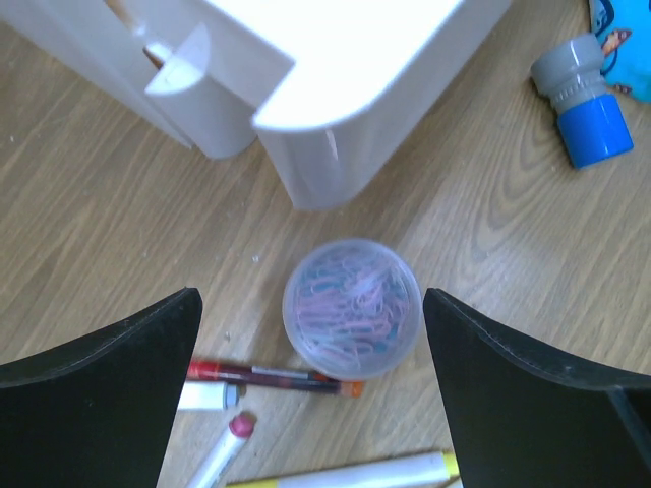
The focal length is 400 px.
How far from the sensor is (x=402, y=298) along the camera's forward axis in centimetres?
16.9

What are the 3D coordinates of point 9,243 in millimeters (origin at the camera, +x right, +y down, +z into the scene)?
(-187, -3, 231)

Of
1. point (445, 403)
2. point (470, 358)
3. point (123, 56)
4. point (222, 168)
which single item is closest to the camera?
point (470, 358)

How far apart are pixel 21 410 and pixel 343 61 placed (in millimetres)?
84

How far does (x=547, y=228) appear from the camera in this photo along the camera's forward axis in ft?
0.720

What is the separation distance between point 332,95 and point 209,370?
173 mm

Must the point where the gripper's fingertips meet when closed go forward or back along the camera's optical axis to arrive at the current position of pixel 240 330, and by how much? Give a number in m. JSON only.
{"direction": "forward", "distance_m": 0.070}

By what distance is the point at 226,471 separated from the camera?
20.6 cm

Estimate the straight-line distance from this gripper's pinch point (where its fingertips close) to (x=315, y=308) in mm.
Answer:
23

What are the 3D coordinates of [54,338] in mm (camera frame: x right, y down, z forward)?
(-155, 50, 223)

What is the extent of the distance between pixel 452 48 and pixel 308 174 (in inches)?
2.10

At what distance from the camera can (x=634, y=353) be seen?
0.209 m

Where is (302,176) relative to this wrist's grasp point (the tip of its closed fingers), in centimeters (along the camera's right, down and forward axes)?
(0.0, -3.8, -4.6)

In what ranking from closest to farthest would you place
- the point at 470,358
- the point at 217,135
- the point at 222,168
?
the point at 470,358, the point at 217,135, the point at 222,168

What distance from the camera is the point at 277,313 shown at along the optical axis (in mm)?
219

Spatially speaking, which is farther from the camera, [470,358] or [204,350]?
[204,350]

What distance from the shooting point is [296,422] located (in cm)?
21.2

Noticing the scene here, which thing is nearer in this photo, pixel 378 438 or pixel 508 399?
pixel 508 399

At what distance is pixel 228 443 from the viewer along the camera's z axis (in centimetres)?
20.1

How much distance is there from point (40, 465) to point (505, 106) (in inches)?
9.94

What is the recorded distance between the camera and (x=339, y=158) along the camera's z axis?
0.317 feet

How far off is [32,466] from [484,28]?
6.79 inches

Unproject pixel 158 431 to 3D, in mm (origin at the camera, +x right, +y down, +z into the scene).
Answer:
(-49, 53, 114)

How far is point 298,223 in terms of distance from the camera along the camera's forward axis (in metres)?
0.225

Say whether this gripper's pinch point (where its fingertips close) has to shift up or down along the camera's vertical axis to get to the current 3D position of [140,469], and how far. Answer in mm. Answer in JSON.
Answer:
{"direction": "down", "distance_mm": 40}

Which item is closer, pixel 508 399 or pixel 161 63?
pixel 508 399

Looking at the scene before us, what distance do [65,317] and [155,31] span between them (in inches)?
6.56
